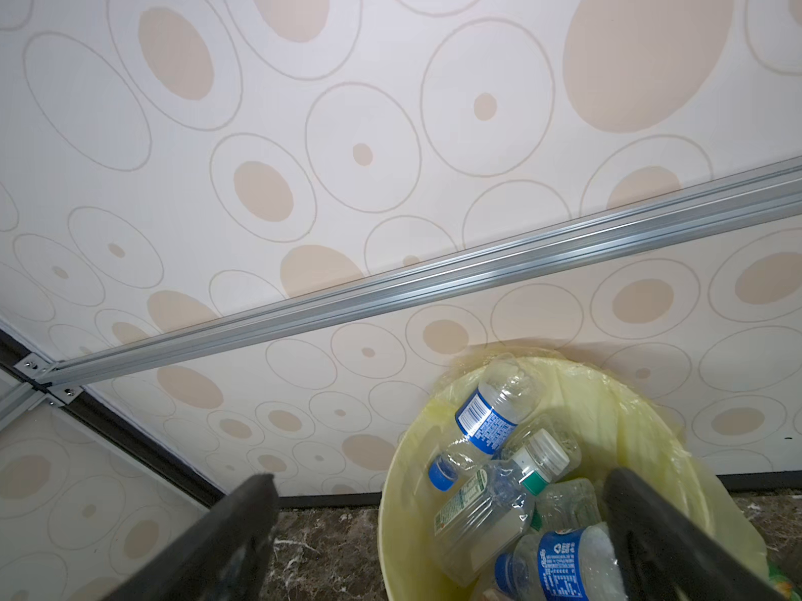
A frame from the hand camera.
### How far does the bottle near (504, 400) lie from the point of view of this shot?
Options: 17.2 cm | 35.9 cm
35.9 cm

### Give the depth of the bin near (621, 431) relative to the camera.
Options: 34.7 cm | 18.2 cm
34.7 cm

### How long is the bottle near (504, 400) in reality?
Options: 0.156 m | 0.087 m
0.156 m

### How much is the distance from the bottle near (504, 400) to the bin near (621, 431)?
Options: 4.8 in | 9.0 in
4.8 in

